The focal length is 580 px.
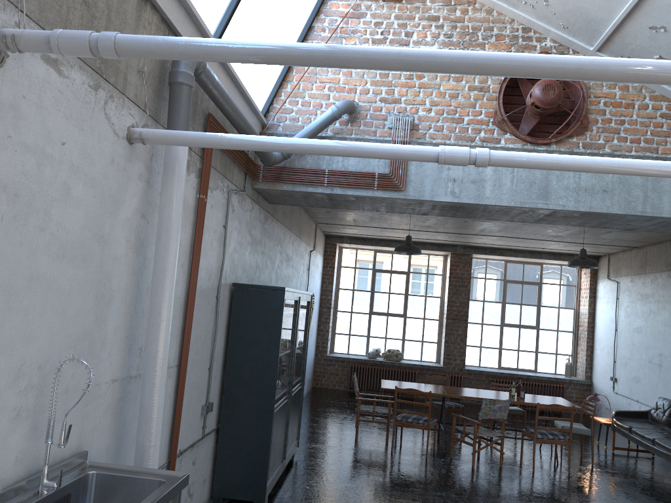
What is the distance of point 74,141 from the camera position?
297cm

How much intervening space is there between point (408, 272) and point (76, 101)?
515 inches

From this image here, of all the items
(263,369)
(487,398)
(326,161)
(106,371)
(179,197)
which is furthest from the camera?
(487,398)

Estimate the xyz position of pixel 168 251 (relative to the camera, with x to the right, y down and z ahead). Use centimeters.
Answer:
(-107, 0, 372)

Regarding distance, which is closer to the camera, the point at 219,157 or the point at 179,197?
the point at 179,197

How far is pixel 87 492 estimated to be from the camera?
3128mm

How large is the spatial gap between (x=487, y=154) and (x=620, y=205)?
3783 mm

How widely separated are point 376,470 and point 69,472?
538 centimetres

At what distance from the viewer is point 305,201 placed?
291 inches

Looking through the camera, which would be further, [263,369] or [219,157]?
[263,369]

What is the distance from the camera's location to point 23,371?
2.70m

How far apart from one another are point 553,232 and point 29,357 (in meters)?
10.2

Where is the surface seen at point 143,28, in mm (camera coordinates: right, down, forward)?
(-1207, -1401, 3648)

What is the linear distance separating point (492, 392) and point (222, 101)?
23.9ft

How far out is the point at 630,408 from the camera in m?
11.9

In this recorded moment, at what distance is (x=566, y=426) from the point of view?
364 inches

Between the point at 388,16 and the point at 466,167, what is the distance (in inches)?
81.5

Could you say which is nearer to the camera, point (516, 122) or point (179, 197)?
point (179, 197)

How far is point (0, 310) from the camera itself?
250cm

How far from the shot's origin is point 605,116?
6601mm

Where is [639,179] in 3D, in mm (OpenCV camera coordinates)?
(3353, -798, 6401)

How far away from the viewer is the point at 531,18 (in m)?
6.61

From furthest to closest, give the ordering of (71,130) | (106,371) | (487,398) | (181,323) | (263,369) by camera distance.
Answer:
1. (487,398)
2. (263,369)
3. (181,323)
4. (106,371)
5. (71,130)
